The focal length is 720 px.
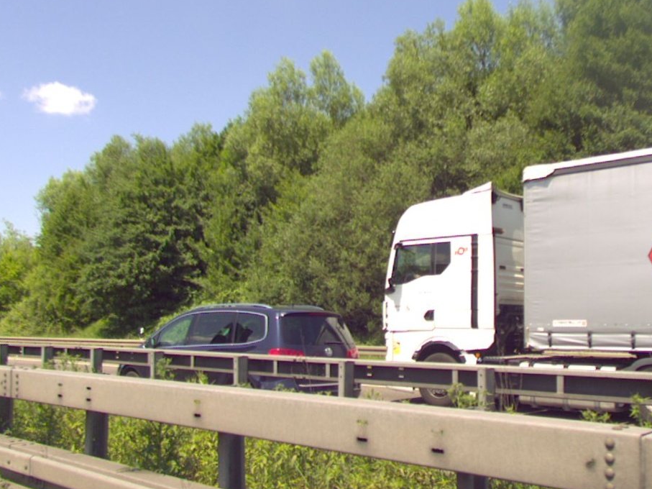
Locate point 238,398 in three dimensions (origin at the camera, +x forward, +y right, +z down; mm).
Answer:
(7184, -882, 1512)

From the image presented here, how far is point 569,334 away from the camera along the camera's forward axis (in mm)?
10883

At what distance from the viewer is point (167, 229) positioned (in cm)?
4239

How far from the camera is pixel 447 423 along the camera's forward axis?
10429 mm

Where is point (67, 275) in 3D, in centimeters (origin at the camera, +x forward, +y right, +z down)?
(5028, -1766, 215)

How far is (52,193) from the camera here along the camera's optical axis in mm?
68316

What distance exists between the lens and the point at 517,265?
11648 mm

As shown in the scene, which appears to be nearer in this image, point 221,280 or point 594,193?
point 594,193

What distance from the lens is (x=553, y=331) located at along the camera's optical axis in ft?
36.5

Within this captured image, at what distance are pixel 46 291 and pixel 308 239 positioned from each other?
94.0 feet

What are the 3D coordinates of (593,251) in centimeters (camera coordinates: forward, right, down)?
(1212, 460, 11)

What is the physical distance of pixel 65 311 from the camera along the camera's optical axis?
49.9m

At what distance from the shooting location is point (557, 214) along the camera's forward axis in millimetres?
11283

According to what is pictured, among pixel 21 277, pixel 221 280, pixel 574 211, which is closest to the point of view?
pixel 574 211

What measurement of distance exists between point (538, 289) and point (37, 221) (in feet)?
208

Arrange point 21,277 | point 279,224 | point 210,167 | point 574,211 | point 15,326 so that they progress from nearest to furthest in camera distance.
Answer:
point 574,211
point 279,224
point 210,167
point 15,326
point 21,277

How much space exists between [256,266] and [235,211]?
4204 millimetres

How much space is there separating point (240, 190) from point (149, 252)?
21.2 feet

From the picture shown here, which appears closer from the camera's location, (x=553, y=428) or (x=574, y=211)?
(x=553, y=428)

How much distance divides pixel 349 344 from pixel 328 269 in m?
22.6

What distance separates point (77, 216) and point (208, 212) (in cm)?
1973

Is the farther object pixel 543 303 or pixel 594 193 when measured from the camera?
pixel 594 193

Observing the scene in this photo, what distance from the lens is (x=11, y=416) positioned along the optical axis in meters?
7.42
